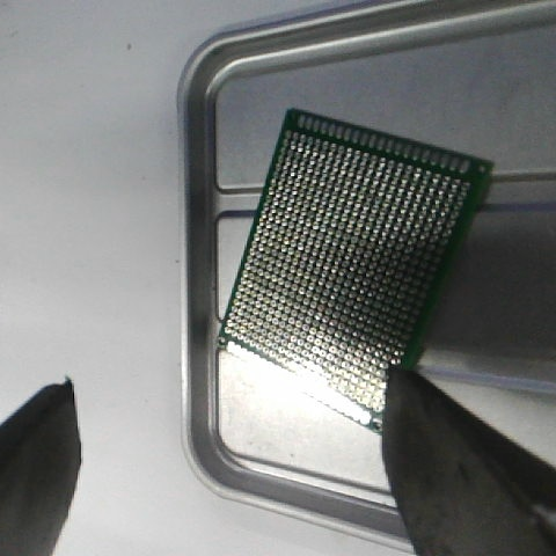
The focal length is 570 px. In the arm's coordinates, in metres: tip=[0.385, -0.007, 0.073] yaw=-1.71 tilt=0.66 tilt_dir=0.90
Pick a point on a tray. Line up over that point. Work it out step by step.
Tray: pixel (489, 80)
Where the gripper would land: (346, 361)
Gap right in the image ≈ 0.040 m
Gap up in the image ≈ 0.075 m
Image right, in the arm's axes = (cos(yaw), sin(yaw)) = (cos(-1.71), sin(-1.71)) = (-0.139, -0.990)
Image up, in the arm's axes = (-sin(yaw), cos(yaw)) = (0.990, -0.139)
Move = gap right · image right + gap up · image up = 0.040 · (-0.139, -0.990) + 0.075 · (0.990, -0.139) = (0.069, -0.050) m
Goal = tip + move = (0.385, -0.007) + (0.069, -0.050) = (0.454, -0.057) m
Length of the move = √(0.069² + (-0.050)²) = 0.085 m
Lined up to begin with (within 0.02 m)? 0.085 ≥ 0.02, so no
